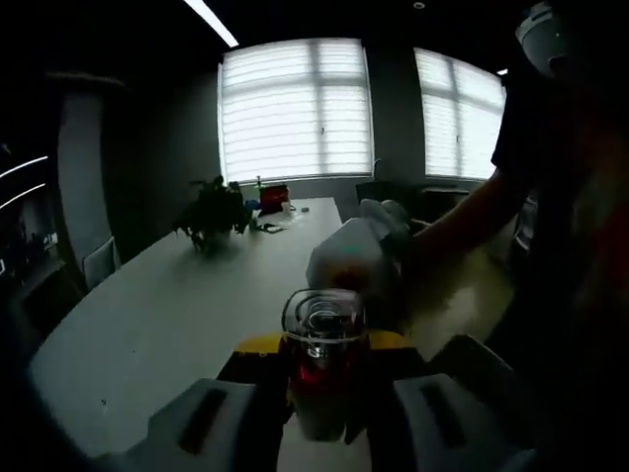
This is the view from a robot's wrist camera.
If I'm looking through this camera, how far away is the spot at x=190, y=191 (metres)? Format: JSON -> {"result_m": 2.3}
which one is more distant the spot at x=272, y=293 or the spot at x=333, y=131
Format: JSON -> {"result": "spot at x=333, y=131"}
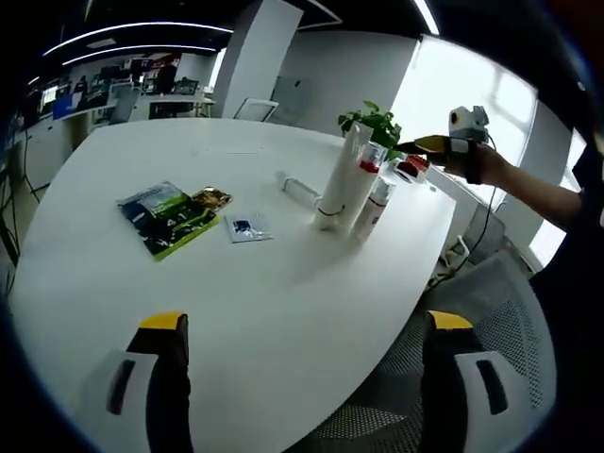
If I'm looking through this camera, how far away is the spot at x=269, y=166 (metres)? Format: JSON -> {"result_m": 0.5}
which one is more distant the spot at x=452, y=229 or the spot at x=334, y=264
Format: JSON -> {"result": "spot at x=452, y=229"}
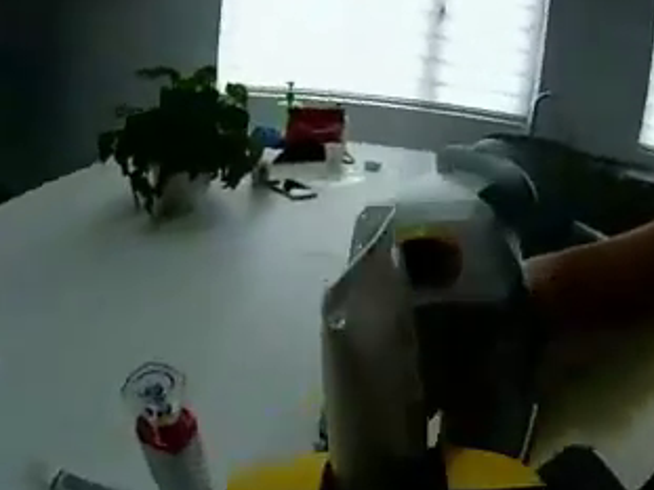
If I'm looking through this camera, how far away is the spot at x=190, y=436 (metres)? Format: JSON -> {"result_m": 0.3}
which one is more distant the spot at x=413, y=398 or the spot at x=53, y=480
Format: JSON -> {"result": "spot at x=53, y=480"}
